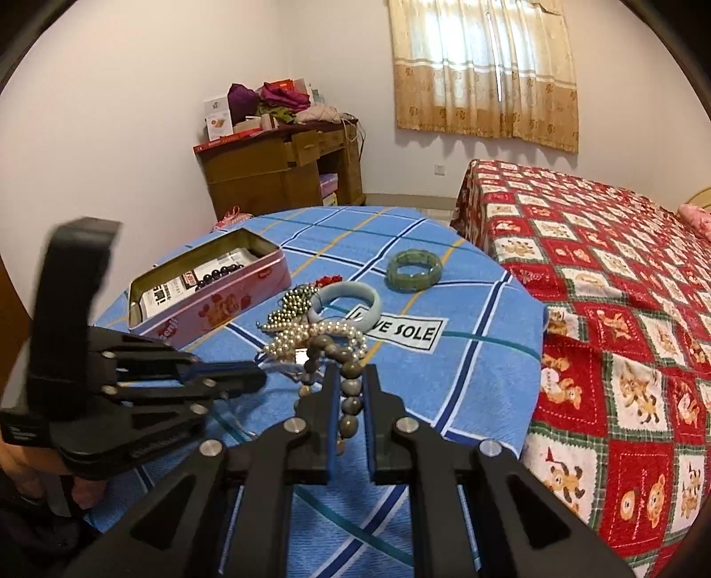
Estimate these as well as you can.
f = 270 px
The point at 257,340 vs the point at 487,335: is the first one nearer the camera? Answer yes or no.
no

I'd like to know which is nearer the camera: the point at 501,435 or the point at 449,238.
the point at 501,435

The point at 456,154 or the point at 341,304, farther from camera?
the point at 456,154

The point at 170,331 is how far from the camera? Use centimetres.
23.8 cm

